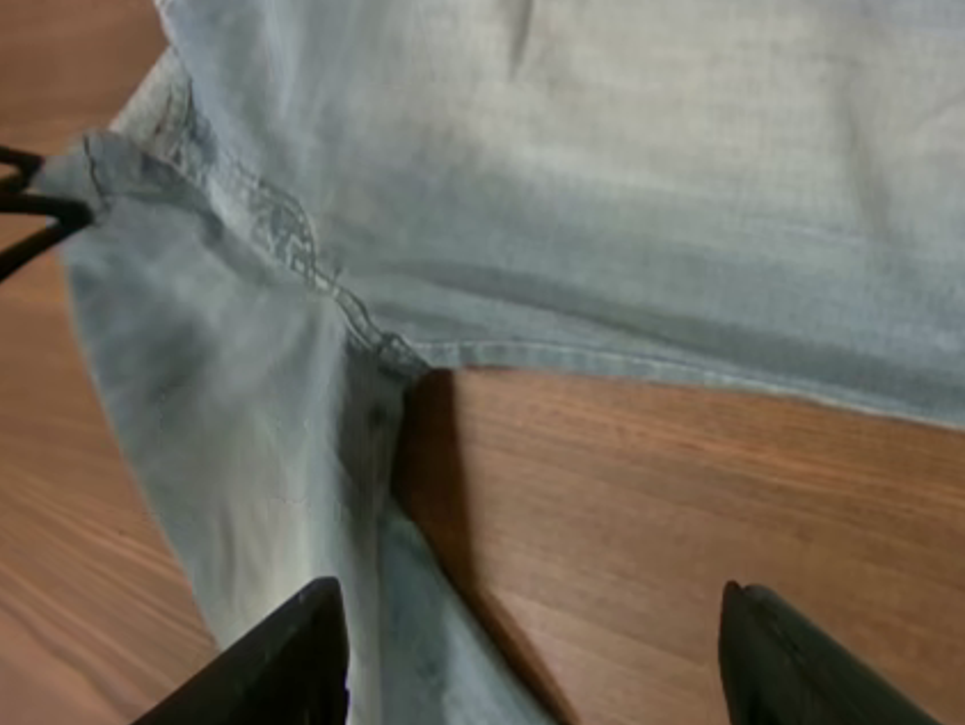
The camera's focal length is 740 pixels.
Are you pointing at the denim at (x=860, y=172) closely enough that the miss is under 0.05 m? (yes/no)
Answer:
No.
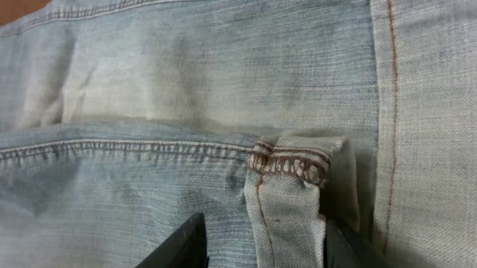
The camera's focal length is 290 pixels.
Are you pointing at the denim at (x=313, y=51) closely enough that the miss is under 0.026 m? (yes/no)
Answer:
No.
